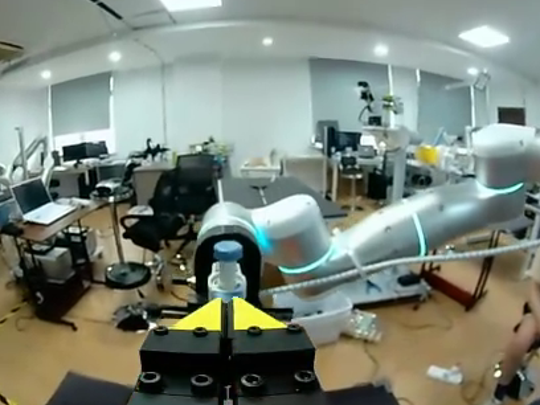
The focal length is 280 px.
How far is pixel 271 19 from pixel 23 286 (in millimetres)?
3943

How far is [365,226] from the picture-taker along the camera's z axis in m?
0.444

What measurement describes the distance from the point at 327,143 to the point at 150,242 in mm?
3637

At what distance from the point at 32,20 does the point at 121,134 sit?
311.0 centimetres

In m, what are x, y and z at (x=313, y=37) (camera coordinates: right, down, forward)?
(0.685, -2.288, 3.442)

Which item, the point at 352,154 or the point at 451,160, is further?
the point at 352,154

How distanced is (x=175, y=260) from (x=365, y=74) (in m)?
4.675

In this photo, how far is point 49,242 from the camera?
194.3 cm

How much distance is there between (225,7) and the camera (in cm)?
252.8

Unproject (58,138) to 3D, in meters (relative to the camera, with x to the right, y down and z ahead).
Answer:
(-4.289, -1.329, 4.476)

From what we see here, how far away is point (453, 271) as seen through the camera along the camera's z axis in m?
2.283

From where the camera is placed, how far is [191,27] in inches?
111.02

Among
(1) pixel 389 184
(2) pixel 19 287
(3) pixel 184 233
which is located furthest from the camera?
(1) pixel 389 184

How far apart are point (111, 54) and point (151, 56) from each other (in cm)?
70.7

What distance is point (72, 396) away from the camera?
356 mm

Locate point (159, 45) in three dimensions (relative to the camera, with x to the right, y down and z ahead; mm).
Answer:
(-1499, -2252, 3325)

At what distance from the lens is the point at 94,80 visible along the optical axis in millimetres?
4272

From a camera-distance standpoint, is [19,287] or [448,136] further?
[448,136]

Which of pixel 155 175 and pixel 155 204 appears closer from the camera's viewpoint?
pixel 155 204

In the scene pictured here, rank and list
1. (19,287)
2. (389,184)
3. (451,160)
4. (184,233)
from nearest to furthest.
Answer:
(19,287), (184,233), (451,160), (389,184)

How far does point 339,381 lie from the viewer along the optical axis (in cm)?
125.3

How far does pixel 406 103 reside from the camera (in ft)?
16.376

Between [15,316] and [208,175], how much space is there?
227.9 cm
